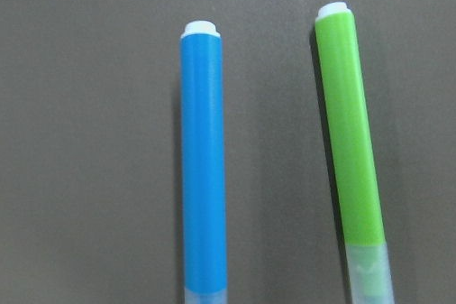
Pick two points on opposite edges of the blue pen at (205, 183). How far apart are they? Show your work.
Real span ≈ 1.4 cm
Edge pixels: (182, 184), (223, 183)
Span in pixels = sqrt((223 - 182)^2 + (184 - 183)^2) = 41 px
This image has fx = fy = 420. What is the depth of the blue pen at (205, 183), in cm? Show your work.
Depth = focal length * real span / span in pixels = 420 * 1.4 / 41 = 14.3 cm
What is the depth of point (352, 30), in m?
0.170
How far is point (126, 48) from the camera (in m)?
0.194
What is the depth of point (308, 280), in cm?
17.4
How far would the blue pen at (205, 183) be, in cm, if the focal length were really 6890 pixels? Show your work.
Depth = focal length * real span / span in pixels = 6890 * 1.4 / 41 = 235.3 cm
